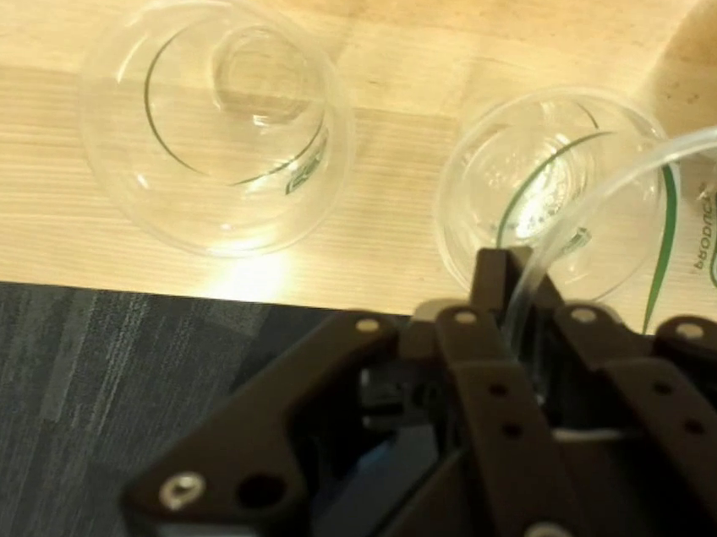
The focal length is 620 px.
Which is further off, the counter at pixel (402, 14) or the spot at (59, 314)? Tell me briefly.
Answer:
That's the spot at (59, 314).
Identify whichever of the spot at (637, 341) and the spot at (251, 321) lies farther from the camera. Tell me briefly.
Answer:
The more distant is the spot at (251, 321).
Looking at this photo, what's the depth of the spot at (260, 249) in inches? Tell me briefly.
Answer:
14 inches or so.
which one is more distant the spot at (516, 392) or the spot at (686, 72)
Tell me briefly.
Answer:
That would be the spot at (686, 72).
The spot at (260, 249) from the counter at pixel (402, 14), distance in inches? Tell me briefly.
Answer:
Close to 6 inches.
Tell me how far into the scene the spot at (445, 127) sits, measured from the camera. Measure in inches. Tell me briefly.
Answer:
It's 13 inches away.
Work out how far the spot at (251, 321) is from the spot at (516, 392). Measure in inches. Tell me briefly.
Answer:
Around 46 inches.
